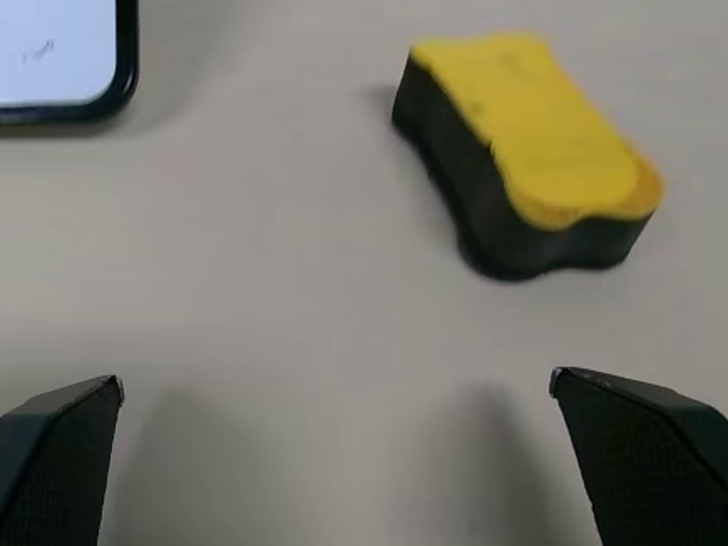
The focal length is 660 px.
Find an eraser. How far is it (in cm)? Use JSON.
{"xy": [546, 190], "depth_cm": 12.4}
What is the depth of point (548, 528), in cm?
10.7
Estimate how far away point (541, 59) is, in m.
0.149
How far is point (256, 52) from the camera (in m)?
0.177
